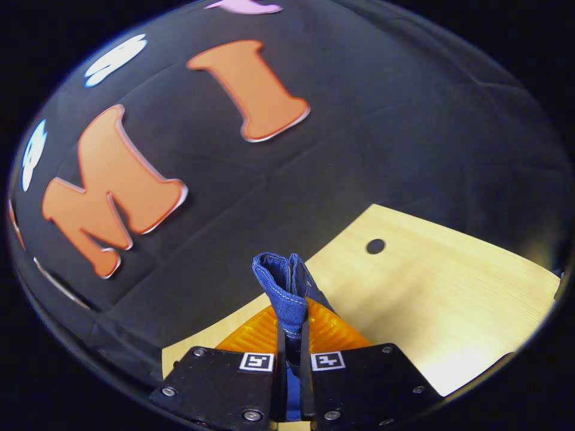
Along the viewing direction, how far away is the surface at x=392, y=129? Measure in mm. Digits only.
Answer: 451
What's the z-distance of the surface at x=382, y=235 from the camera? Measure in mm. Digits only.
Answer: 463
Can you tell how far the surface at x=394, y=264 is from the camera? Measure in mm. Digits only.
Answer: 372
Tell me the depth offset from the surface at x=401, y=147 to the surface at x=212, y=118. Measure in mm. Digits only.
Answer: -158
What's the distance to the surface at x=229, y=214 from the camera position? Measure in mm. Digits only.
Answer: 429
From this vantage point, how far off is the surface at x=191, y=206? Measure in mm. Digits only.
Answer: 385
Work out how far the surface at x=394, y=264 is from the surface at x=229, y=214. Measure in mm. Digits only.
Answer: 400
